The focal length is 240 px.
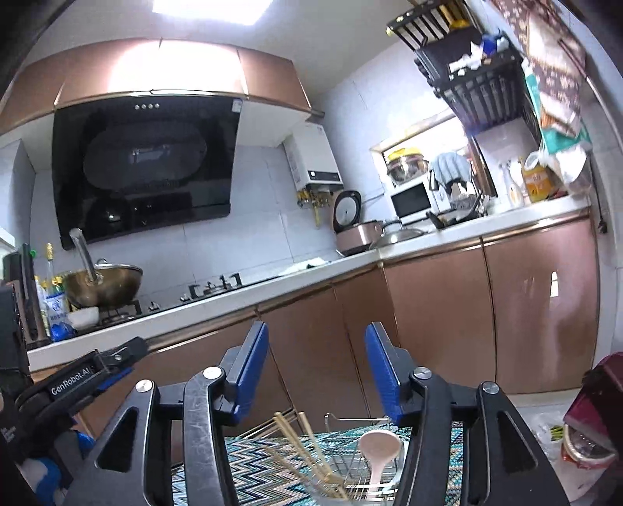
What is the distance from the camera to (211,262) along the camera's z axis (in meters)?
1.109

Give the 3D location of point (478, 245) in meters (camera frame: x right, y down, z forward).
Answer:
(0.558, -0.066, 0.690)

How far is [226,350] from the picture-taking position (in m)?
0.544

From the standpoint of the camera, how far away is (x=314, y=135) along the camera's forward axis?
5.031 feet

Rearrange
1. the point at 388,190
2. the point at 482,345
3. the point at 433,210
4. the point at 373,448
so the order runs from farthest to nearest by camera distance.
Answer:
the point at 388,190
the point at 433,210
the point at 482,345
the point at 373,448

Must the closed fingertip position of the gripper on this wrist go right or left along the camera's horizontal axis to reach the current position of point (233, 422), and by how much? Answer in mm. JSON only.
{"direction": "left", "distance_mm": 29}

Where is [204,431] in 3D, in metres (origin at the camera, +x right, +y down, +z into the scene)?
(-0.032, 0.047, 0.050)

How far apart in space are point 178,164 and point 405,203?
127.5 cm

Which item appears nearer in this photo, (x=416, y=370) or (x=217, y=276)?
(x=416, y=370)

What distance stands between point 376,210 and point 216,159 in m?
1.089

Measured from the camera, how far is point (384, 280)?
1.016m

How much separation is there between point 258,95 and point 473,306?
1329 millimetres

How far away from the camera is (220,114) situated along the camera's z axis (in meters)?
0.851

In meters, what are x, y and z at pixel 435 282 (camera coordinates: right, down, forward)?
(0.456, 0.067, 0.843)

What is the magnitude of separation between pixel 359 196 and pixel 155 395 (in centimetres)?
165.2

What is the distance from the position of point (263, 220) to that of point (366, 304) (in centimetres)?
78.0

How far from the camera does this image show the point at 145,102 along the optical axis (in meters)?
0.593

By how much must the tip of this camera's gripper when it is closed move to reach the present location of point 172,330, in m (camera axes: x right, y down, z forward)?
(-0.334, 0.115, 0.337)

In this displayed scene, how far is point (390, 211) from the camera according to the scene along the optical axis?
1518mm

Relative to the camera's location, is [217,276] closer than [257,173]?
Yes

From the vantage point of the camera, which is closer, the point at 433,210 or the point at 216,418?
the point at 216,418

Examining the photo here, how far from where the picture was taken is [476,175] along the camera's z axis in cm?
102.3

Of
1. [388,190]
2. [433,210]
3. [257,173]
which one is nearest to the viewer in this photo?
[433,210]

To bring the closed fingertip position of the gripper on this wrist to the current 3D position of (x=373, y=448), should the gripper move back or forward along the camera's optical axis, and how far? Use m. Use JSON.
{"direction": "forward", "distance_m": 0.077}

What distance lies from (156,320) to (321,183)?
4.265 ft

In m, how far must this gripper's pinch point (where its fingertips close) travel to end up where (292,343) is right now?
0.583

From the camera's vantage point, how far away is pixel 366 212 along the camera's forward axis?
5.442ft
